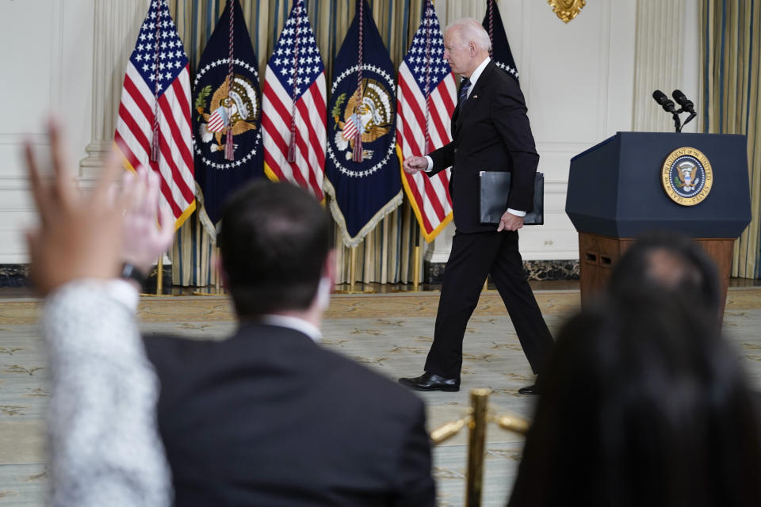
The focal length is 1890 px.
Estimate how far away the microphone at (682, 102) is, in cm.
851.6
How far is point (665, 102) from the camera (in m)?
8.711
